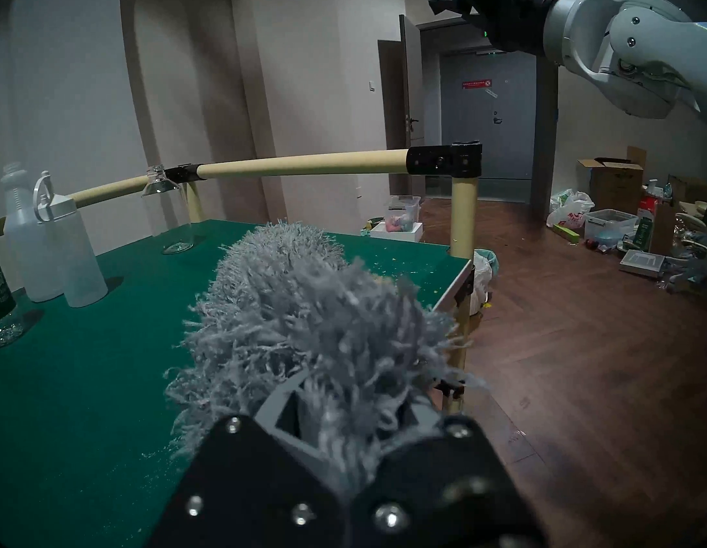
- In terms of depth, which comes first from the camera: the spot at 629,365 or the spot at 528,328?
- The spot at 629,365
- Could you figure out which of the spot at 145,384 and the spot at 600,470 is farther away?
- The spot at 600,470
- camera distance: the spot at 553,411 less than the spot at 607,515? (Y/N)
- N
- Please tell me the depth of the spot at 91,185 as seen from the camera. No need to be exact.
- 1.11 meters
